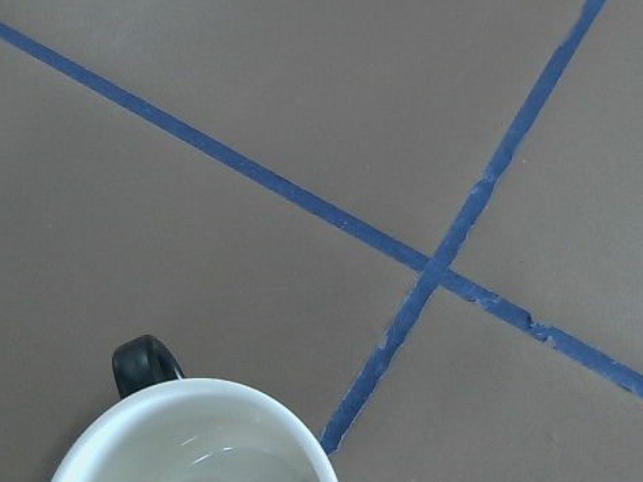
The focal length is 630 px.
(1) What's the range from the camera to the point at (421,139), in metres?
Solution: Roughly 0.346 metres from the viewpoint.
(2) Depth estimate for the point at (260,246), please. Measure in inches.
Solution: Its depth is about 12.8 inches.
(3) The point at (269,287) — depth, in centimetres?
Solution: Its depth is about 31.5 centimetres.
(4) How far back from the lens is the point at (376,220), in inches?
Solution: Roughly 12.9 inches from the viewpoint.
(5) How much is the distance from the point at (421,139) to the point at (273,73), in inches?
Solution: Just about 3.8 inches.
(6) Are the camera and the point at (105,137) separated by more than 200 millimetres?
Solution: Yes.
